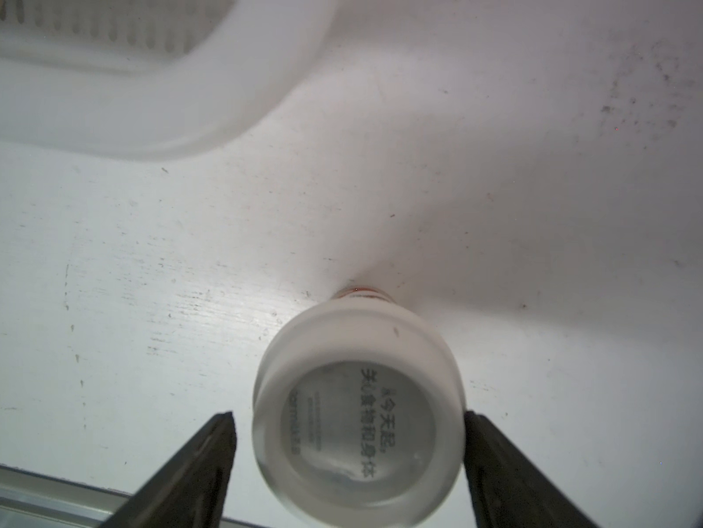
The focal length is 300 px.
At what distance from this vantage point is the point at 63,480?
0.643 ft

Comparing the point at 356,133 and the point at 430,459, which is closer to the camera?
the point at 430,459

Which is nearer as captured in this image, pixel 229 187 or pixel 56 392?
pixel 229 187

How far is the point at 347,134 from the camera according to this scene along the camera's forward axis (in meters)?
0.14

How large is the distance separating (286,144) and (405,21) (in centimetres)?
7.4

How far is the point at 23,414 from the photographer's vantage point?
7.35 inches

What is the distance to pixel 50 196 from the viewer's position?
15.7 cm

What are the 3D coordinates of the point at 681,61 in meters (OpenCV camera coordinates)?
(0.144, -0.082, 0.133)

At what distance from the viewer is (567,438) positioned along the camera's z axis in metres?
0.17

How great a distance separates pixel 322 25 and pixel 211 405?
20.1cm

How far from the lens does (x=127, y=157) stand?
0.496 feet

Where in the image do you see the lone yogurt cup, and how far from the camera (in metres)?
(358,406), 0.087 metres

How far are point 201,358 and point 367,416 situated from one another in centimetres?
12.6

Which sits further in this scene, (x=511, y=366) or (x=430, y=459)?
(x=511, y=366)

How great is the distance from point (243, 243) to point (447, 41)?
13.3cm

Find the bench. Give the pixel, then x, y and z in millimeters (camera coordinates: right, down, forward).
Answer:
(100, 274), at (-145, 6, 165)

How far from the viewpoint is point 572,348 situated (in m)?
0.16

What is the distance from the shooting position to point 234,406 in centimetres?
17.7

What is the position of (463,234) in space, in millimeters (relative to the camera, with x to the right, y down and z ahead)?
(56, -14, 151)
